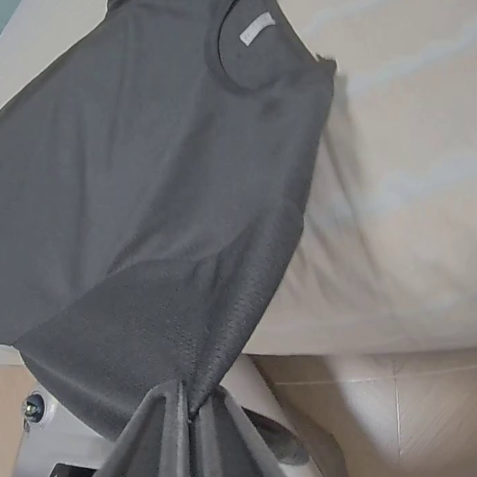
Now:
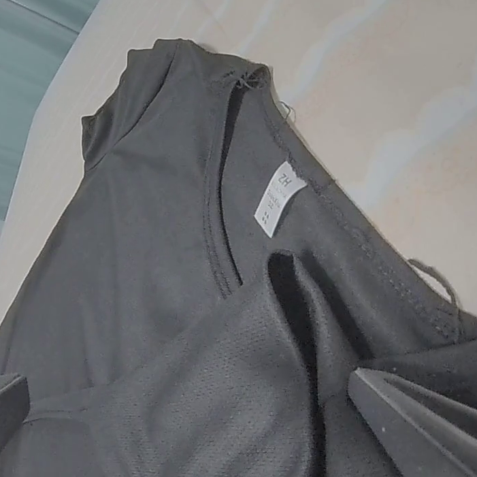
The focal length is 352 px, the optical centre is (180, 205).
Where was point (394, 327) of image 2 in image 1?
[301, 75]
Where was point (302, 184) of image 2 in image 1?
[272, 22]
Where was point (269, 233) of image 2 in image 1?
[247, 43]
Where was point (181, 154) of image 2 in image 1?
[198, 8]
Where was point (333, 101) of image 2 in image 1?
out of view
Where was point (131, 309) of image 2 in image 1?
[134, 89]
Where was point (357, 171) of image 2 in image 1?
[303, 22]
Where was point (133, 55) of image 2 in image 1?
out of view
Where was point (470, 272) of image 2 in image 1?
[341, 60]
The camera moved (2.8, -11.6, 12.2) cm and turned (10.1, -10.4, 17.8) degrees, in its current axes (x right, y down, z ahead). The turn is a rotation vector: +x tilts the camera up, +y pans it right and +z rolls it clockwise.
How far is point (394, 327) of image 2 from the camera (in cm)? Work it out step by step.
Match in image 1: (301, 75)
Lens distortion: too large to triangulate
Depth ≈ 10.0 cm
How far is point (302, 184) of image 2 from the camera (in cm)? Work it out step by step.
Match in image 1: (272, 22)
Lens distortion: too large to triangulate
Depth ≈ 15.2 cm
